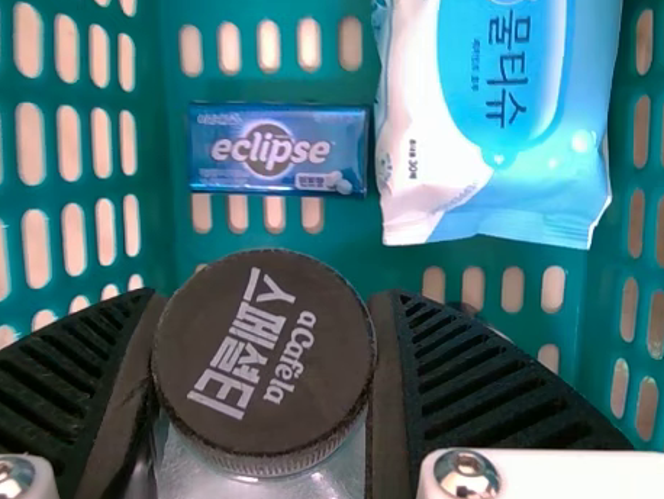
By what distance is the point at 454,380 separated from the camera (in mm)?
93

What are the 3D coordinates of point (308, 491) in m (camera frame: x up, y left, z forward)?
(-0.043, 0.004, 0.100)

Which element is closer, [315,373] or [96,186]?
[315,373]

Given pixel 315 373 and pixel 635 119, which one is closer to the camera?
pixel 315 373

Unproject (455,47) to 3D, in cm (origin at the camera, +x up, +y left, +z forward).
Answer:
(7.0, -4.3, 19.7)

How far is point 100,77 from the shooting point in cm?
20.9

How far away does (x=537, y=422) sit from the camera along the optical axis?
85 mm

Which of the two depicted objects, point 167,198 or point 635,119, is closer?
point 635,119

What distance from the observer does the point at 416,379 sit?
94mm

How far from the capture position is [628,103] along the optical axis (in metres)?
0.219

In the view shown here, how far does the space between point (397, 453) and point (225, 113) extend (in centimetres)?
18.6

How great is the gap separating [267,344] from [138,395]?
0.023 m

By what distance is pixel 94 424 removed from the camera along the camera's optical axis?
0.081m

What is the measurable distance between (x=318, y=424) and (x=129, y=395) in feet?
0.100

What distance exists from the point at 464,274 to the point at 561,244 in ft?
0.155

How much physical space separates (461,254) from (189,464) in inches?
7.33

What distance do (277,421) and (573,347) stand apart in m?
0.212

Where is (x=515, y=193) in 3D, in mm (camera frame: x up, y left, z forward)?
(21, -68, 215)

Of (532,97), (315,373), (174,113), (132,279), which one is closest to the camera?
(315,373)

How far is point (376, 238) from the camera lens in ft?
0.859

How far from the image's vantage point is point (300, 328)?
10.1cm

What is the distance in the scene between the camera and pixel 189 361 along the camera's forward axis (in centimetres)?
9.6

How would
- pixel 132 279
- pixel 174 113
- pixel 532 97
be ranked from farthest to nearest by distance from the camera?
pixel 174 113 → pixel 132 279 → pixel 532 97
